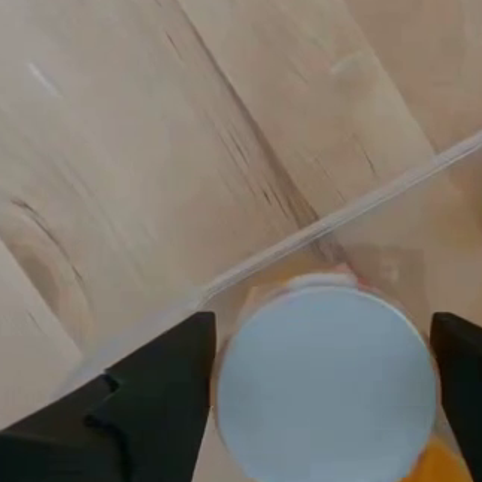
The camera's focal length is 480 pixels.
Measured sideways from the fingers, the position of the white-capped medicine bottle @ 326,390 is 3 mm to the left.
